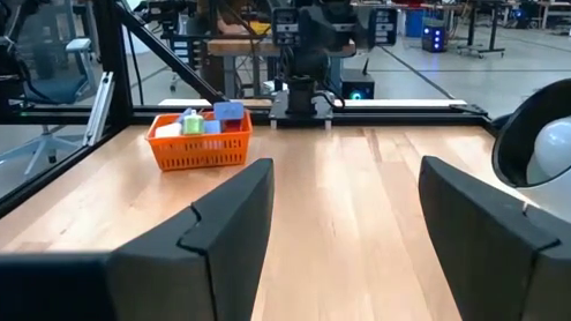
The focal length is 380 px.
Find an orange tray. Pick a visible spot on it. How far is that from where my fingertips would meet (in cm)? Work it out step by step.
Where the fingertips would meet: pixel (351, 174), depth ≈ 10.9 cm
Orange tray: pixel (187, 151), depth ≈ 53.8 cm
Forward = object depth - fingertip depth = 53.8 - 10.9 = 42.9 cm
Right of the fingertips ≈ -19.4 cm
Down from the fingertips ≈ 4.1 cm
Straight-line distance = √(forward² + right² + down²) = √(42.9² + (-19.4)² + 4.1²) = 47.3 cm
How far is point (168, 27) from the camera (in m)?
2.168
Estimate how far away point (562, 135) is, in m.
0.318
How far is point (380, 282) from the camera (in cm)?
34.6
